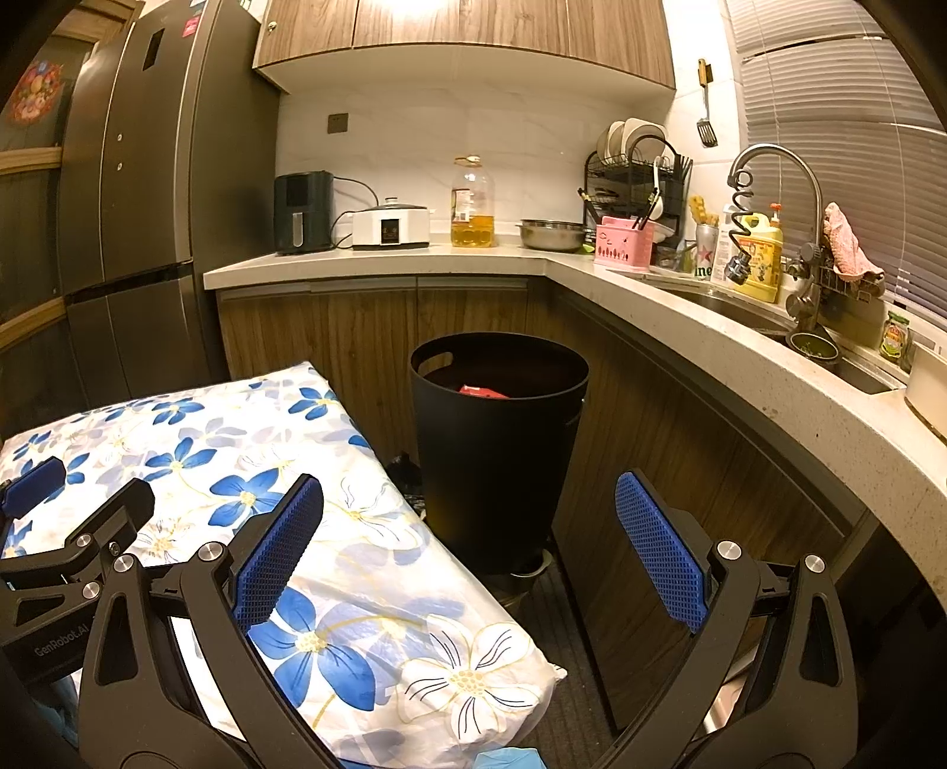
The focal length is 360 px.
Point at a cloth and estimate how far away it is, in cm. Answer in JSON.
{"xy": [396, 655], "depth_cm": 17.6}
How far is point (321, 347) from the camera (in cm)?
95.4
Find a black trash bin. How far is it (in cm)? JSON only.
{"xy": [495, 458], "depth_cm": 37.6}
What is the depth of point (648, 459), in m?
0.482
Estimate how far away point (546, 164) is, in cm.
129.2
